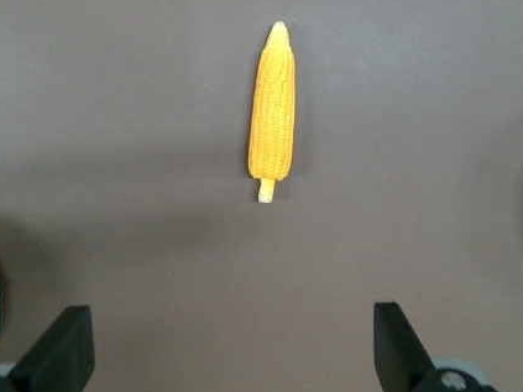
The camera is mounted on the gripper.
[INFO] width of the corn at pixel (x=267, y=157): 5.0 cm
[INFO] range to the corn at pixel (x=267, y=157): 54.8 cm
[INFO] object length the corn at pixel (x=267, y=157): 21.0 cm
